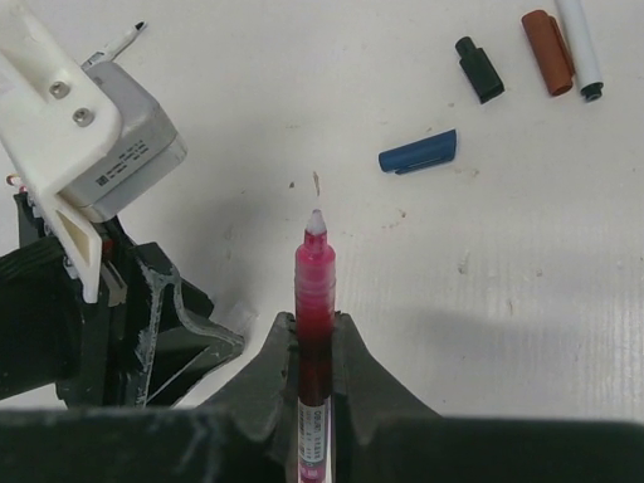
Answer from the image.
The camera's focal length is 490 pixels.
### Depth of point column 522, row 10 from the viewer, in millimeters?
253 millimeters

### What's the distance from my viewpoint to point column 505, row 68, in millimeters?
252 millimeters

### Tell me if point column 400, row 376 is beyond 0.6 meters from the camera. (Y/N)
N

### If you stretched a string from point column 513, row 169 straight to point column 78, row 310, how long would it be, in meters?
0.205 meters

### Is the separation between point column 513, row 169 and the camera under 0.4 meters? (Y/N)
Y

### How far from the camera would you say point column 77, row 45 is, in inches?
15.8 inches

